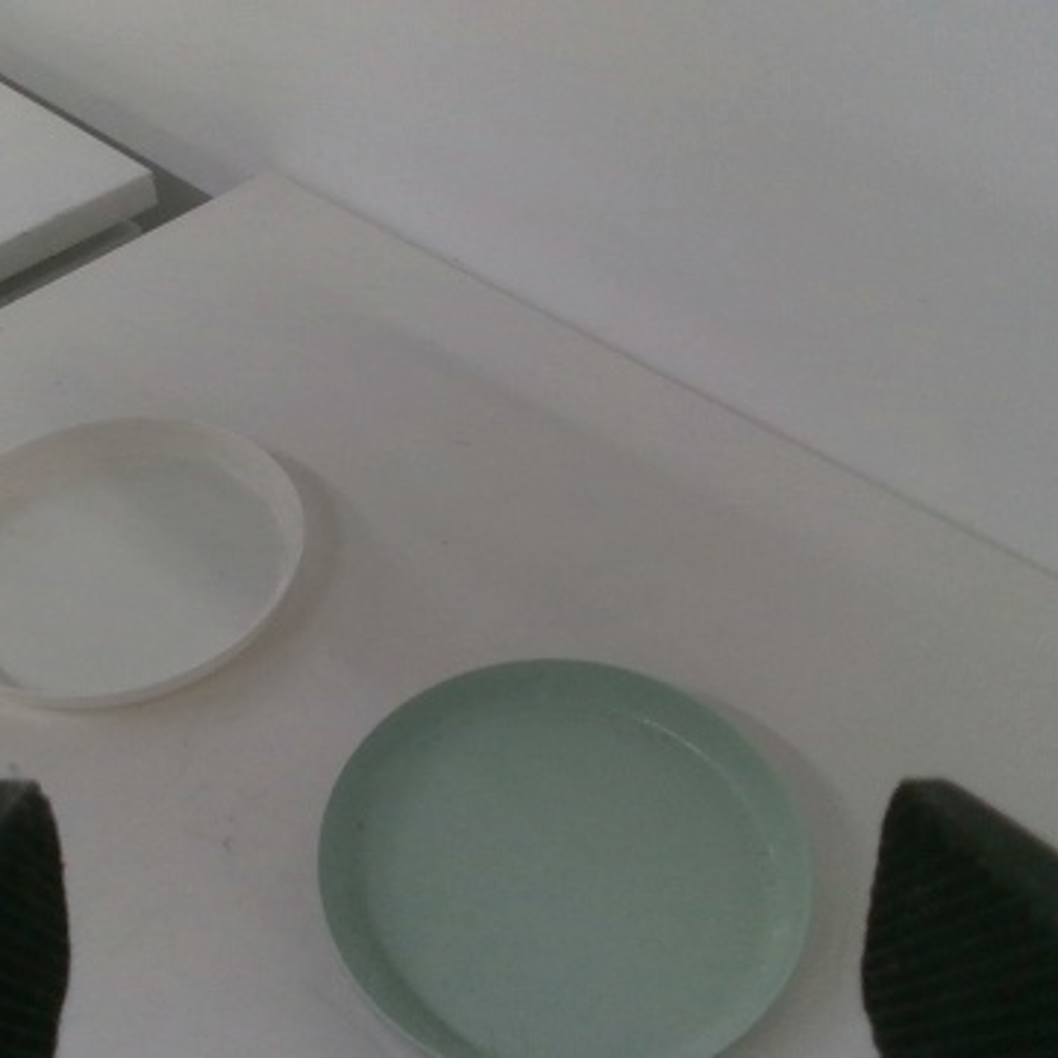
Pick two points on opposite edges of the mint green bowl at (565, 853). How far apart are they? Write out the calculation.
Real size ≈ 18.9 cm
Edge pixels: (321, 859), (809, 859)
Apparent size = 809 - 321 = 488 px
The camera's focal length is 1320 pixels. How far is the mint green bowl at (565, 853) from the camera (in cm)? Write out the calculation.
Distance from the camera = focal length · real size / apparent size = 1320 · 18.9 / 488 = 51.1 cm
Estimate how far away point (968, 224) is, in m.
0.57
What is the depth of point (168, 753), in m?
0.57
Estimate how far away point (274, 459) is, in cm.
70.6
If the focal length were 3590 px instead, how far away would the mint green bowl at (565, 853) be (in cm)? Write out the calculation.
Distance from the camera = focal length · real size / apparent size = 3590 · 18.9 / 488 = 139.0 cm
